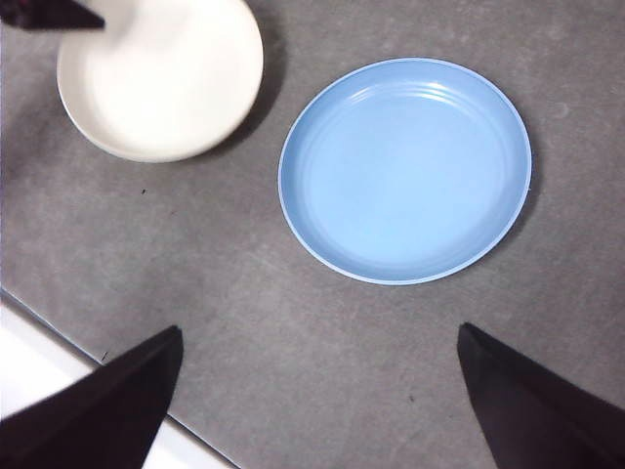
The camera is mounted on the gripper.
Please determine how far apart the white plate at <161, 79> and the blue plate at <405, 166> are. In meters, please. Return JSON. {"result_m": 0.281}
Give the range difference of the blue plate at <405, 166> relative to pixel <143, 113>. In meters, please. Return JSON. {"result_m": -0.087}
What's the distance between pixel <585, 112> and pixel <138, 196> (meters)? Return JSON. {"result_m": 0.406}
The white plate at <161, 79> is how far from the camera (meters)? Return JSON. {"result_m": 0.470}
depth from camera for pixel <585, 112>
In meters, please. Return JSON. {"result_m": 0.356}
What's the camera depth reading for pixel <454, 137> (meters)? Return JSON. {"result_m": 0.370}
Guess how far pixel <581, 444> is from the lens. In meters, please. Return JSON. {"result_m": 0.073}
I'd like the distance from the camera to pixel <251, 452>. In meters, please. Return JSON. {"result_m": 0.333}
